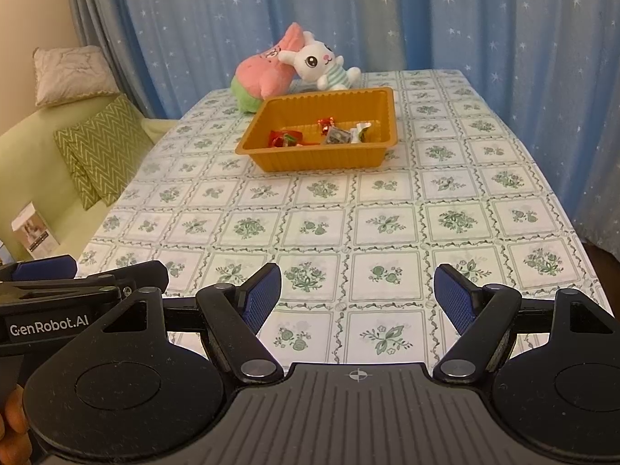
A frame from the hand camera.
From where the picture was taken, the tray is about 55.5 cm away.
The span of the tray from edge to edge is 27.4 cm.
